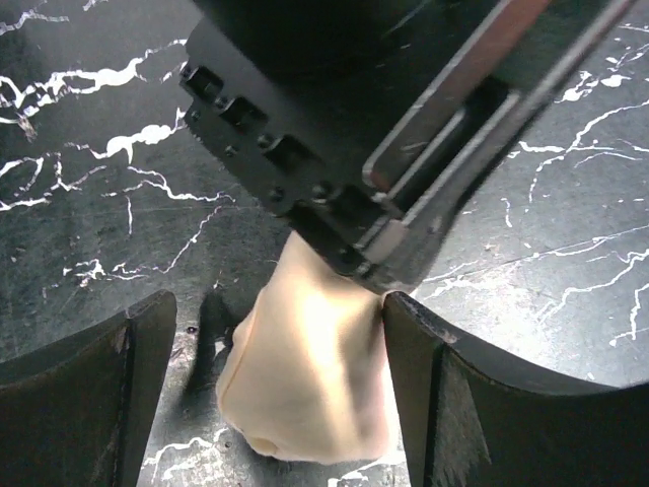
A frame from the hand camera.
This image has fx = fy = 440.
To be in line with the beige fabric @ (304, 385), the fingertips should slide 0.9 cm to the right.
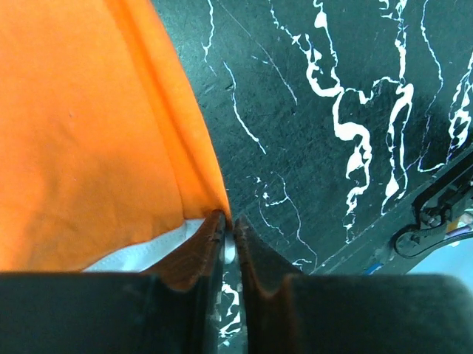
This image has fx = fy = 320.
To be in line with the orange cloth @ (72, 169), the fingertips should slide 6.0 cm to the left.
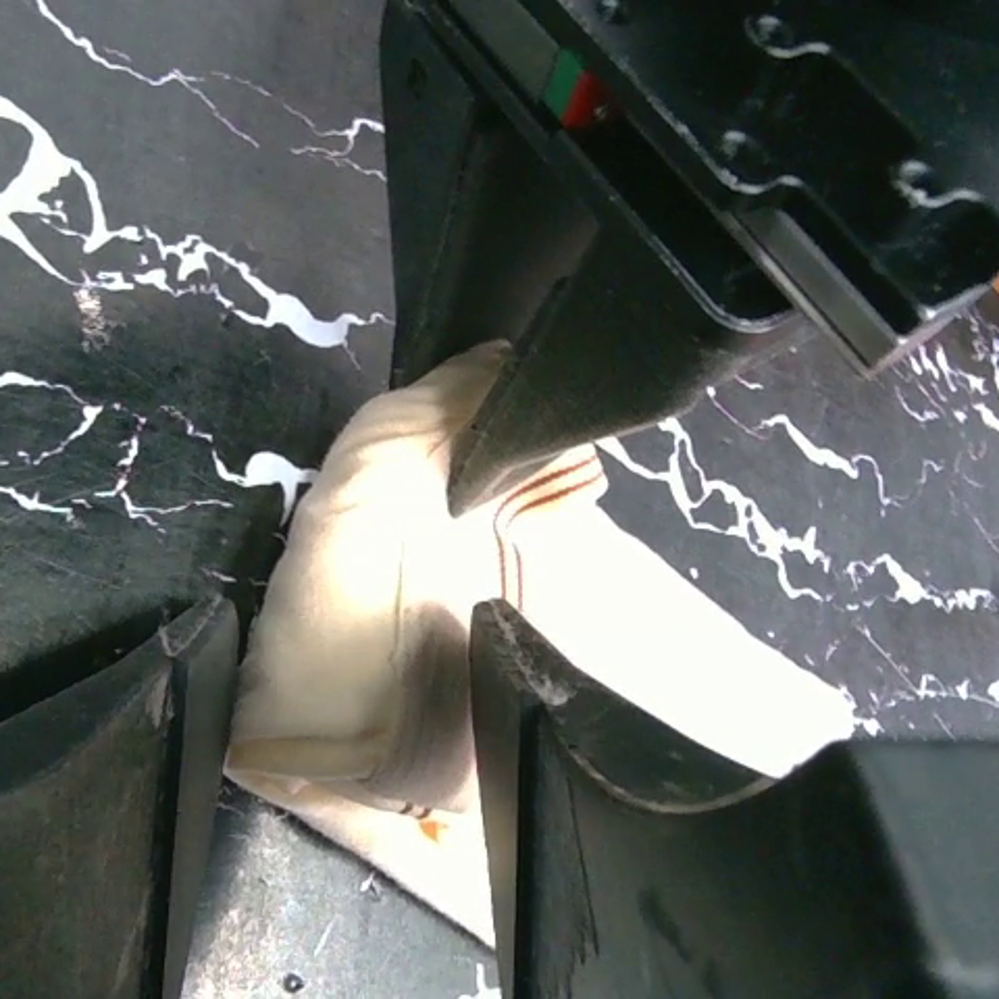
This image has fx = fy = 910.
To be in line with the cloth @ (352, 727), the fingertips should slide 0.1 cm to the right.
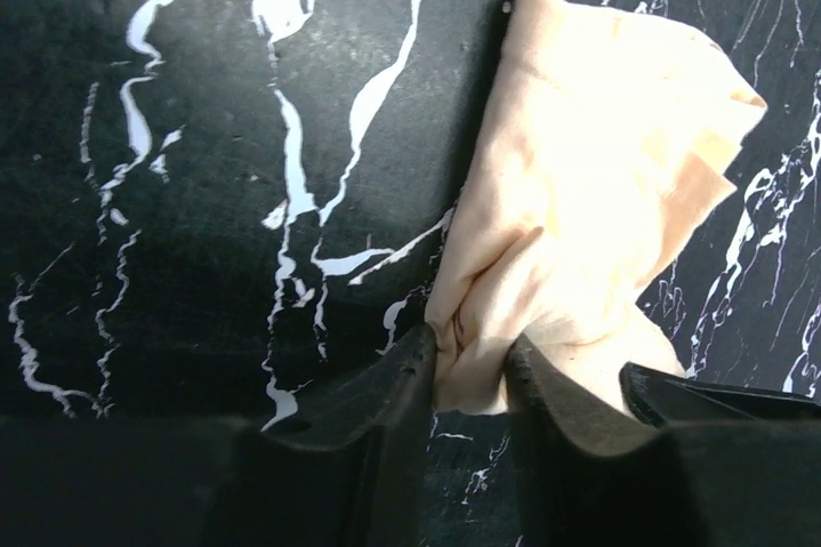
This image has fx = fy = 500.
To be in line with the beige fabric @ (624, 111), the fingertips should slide 4.9 cm to the right.
